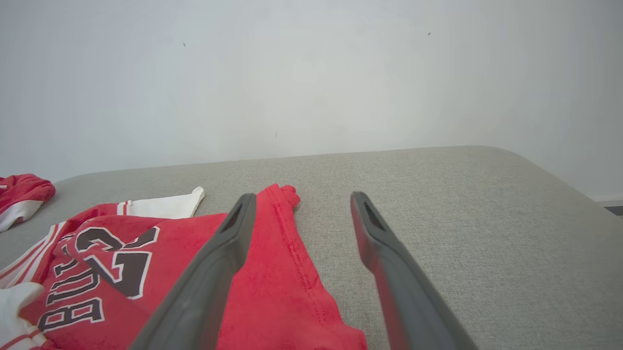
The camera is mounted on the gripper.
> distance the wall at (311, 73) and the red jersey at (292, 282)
520 millimetres
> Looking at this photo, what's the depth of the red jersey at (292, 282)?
215 millimetres
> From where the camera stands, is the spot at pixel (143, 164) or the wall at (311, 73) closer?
the wall at (311, 73)
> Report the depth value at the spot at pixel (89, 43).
580 millimetres
